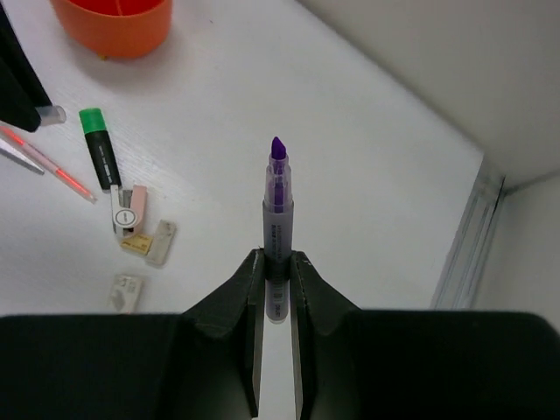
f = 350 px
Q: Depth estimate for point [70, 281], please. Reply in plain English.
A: Relative to the camera, point [70, 281] sits at a depth of 38.9cm.
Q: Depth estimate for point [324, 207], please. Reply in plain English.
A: Relative to the camera, point [324, 207] sits at a depth of 51.8cm.
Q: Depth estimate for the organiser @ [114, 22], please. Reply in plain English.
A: Relative to the camera, the organiser @ [114, 22] sits at a depth of 39.2cm.
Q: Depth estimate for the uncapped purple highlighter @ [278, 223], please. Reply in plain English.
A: Relative to the camera, the uncapped purple highlighter @ [278, 223] sits at a depth of 11.9cm.
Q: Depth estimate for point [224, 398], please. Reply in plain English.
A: Relative to the camera, point [224, 398] sits at a depth of 6.1cm.
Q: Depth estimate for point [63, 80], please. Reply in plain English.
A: Relative to the camera, point [63, 80] sits at a depth of 44.2cm.
